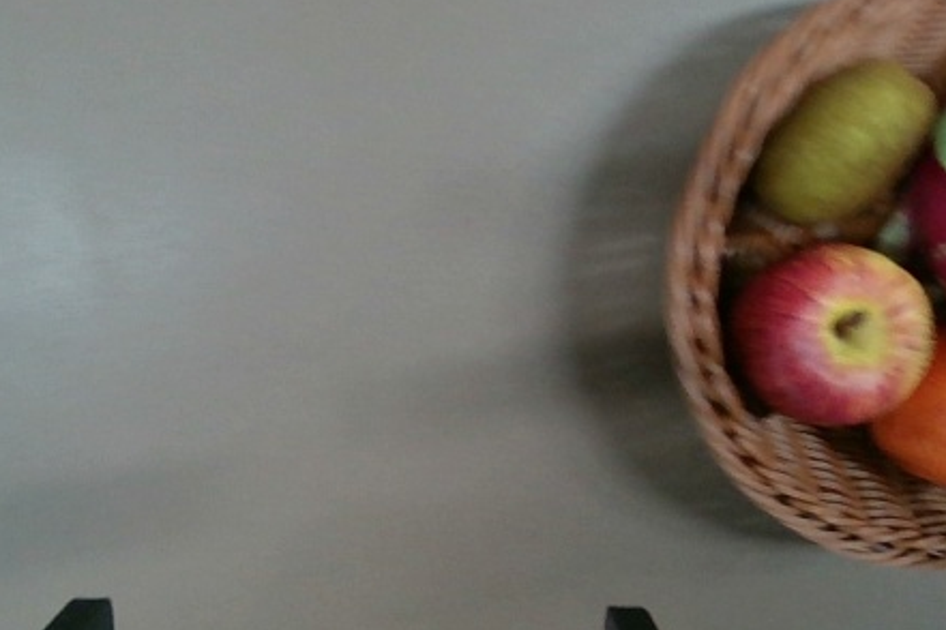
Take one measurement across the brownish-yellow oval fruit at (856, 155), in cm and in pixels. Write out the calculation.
Physical size ~ 4.7 cm
Edge pixels: (796, 105), (893, 186)
Size in pixels = sqrt((893 - 796)**2 + (186 - 105)**2) = 126 px
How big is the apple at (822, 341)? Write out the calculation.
Physical size ~ 7.1 cm
Edge pixels: (749, 378), (923, 291)
Size in pixels = sqrt((923 - 749)**2 + (378 - 291)**2) = 195 px
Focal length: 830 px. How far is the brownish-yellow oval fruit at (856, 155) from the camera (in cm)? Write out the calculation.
Distance from the camera = focal length * physical size / size in pixels = 830 * 4.7 / 126 = 31.0 cm
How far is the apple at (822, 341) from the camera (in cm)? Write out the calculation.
Distance from the camera = focal length * physical size / size in pixels = 830 * 7.1 / 195 = 30.2 cm
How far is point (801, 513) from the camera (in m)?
0.329
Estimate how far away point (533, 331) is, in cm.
37.8
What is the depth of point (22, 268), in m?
0.362
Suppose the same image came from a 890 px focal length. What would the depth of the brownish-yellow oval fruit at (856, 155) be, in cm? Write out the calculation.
Distance from the camera = focal length * physical size / size in pixels = 890 * 4.7 / 126 = 33.2 cm
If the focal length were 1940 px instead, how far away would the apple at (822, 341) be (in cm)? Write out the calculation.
Distance from the camera = focal length * physical size / size in pixels = 1940 * 7.1 / 195 = 70.6 cm
